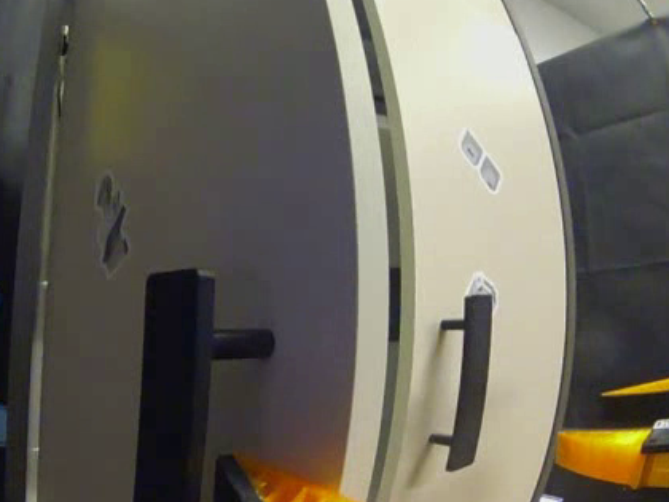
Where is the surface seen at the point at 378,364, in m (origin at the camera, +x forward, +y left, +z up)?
(0.138, -0.014, -0.034)

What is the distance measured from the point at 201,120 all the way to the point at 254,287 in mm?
85

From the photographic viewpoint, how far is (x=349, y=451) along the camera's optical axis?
13.0 centimetres

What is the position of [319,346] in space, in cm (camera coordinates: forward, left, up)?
(14.4, 0.3, -3.0)

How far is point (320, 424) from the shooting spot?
0.138 meters

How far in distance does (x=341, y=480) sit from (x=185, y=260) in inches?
4.52

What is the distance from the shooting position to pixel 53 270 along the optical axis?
0.301 metres

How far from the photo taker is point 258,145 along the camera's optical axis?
17.2 centimetres

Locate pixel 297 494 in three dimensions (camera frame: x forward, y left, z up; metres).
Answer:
(0.124, 0.003, -0.073)

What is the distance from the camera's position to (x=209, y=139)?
0.192 m

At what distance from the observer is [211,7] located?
19.7 centimetres

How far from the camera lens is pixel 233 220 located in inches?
6.99

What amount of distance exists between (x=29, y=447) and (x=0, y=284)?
45.5cm

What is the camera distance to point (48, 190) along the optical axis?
0.309 m

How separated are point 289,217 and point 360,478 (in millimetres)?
91

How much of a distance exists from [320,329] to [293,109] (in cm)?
7.8

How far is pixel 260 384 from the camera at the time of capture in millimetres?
158
